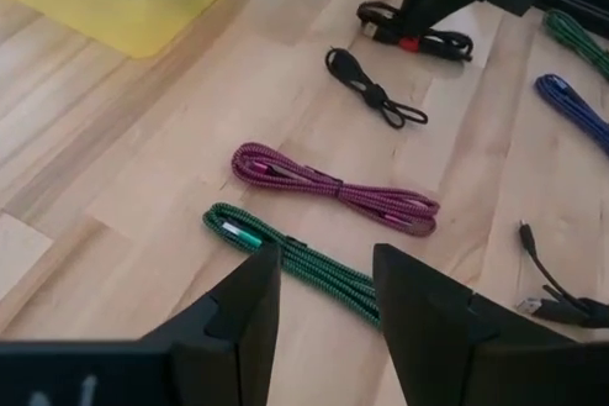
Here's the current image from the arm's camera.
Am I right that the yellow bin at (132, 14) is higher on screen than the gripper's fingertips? Yes.
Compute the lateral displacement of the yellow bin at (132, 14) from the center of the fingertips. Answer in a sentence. Lining my fingers up with the yellow bin at (132, 14) takes a sideways move of 13.6 cm left.
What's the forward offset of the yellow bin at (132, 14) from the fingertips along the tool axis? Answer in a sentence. In the gripper's forward direction, the gap from the tips to the yellow bin at (132, 14) measures 24.2 cm.
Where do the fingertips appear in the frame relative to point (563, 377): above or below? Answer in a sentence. The fingertips appear above point (563, 377) in the frame.
